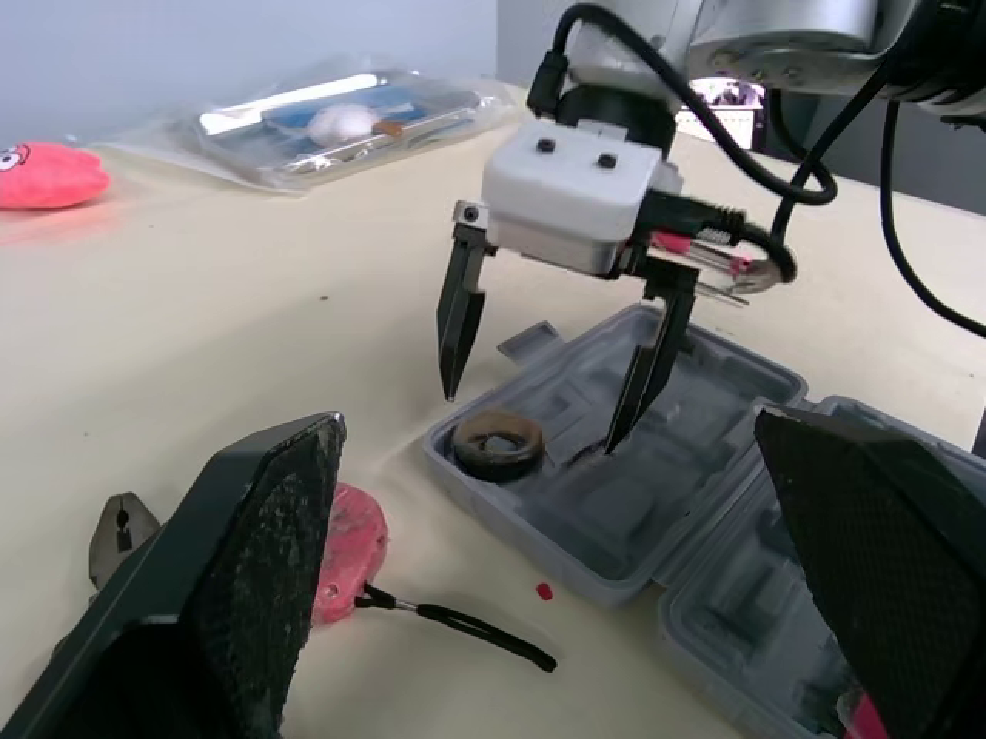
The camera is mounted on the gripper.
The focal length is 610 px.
The range from the camera to the tool case is 26 centimetres.
The range from the camera to the dark tape roll is 28 centimetres.
Measured across, the dark tape roll comes to 4 centimetres.
